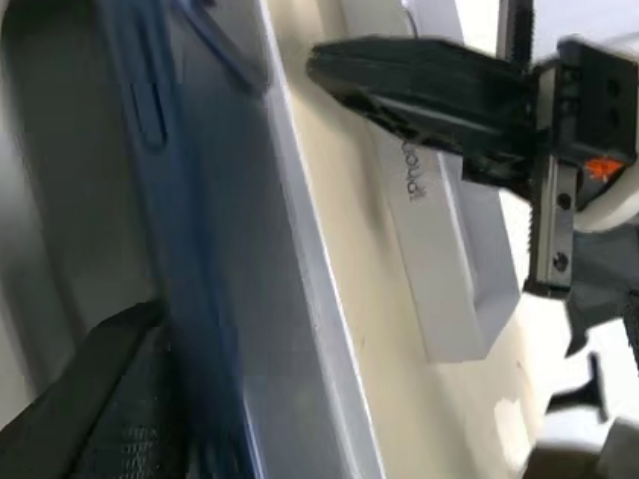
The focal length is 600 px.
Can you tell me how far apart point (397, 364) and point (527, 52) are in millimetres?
136

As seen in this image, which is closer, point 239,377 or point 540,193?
point 239,377

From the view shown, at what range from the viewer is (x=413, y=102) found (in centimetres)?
18.7

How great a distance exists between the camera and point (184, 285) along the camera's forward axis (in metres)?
0.075

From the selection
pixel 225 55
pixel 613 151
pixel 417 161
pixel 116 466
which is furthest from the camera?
pixel 417 161

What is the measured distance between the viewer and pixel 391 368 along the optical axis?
0.814 ft

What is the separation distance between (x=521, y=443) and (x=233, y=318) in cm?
40.2

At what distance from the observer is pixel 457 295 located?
26.9 centimetres

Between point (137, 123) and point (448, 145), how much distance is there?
5.80 inches

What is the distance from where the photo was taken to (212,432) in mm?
75

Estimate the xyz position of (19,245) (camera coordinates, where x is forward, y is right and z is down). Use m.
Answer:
(0.100, -0.049, 0.001)

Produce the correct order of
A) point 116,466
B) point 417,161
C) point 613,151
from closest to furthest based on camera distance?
point 116,466, point 613,151, point 417,161

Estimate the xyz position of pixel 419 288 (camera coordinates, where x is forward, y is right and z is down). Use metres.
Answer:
(0.277, 0.047, 0.023)

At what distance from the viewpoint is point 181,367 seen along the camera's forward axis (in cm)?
7.7

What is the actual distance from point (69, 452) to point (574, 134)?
0.165m

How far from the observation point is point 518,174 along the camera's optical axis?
0.694 ft

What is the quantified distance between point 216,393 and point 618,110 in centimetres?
16.1

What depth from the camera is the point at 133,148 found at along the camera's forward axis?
7.5 centimetres

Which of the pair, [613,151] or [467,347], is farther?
[467,347]

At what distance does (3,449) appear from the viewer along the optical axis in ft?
0.207

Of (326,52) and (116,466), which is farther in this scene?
(326,52)

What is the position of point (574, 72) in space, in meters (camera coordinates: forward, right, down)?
(0.181, 0.079, -0.052)
